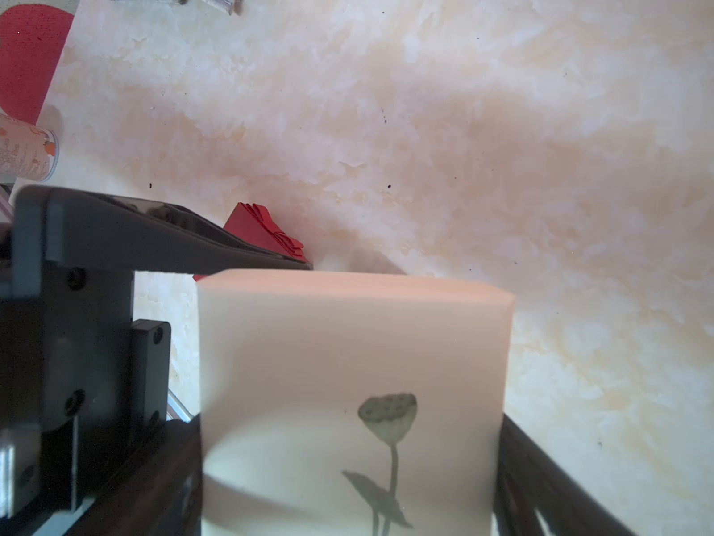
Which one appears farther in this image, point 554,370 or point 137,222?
point 554,370

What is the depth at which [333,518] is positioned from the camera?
0.081m

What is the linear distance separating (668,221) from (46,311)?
0.314 m

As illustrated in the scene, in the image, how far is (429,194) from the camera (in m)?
0.250

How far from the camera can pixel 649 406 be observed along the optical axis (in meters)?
0.203

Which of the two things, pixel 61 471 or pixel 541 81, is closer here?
pixel 61 471

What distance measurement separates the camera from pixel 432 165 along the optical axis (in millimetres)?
250

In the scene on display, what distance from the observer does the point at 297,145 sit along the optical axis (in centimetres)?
29.0

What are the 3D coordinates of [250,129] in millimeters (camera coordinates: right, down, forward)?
(-113, -136, 308)

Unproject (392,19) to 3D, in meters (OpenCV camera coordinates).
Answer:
(0.031, -0.208, 0.264)

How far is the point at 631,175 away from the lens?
209 millimetres

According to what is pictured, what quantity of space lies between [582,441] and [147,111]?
526 mm

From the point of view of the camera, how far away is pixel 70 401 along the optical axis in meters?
0.088

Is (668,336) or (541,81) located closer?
(668,336)

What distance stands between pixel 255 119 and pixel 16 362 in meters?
0.286

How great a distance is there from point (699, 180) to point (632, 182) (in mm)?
34

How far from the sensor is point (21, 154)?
0.377m

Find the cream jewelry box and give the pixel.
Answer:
(350, 362)
